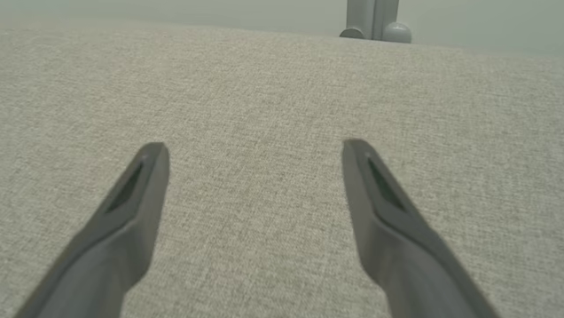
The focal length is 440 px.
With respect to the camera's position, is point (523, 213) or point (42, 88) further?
point (42, 88)

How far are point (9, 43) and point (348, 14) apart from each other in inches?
17.26

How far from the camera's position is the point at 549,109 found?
24.7cm

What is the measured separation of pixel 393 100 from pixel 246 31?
16.0cm

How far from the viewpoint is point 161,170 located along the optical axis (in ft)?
0.33

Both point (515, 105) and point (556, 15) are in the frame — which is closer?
point (515, 105)

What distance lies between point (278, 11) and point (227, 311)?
55.2 cm

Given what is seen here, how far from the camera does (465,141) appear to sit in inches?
8.87

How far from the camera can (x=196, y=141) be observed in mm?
227

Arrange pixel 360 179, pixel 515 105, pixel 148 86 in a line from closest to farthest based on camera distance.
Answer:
pixel 360 179
pixel 515 105
pixel 148 86

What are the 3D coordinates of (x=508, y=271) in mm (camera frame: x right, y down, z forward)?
(82, 40, 170)

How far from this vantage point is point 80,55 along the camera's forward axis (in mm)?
315

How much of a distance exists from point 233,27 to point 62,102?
453 mm

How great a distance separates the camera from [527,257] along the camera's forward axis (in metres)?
0.17

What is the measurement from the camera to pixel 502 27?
0.58 m

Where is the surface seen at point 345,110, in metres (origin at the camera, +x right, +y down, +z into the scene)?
(0.035, -0.027, 0.248)

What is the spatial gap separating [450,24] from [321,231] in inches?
20.14

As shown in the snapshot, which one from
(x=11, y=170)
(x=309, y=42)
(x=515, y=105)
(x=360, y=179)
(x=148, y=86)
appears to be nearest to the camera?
(x=360, y=179)

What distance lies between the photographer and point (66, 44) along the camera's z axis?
1.099 ft

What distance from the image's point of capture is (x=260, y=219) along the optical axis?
18.7 centimetres

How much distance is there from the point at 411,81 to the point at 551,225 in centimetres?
12.0

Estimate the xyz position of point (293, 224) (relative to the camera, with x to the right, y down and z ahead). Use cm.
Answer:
(0.5, 2.7, 18.6)

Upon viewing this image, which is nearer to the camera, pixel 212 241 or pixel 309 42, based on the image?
pixel 212 241
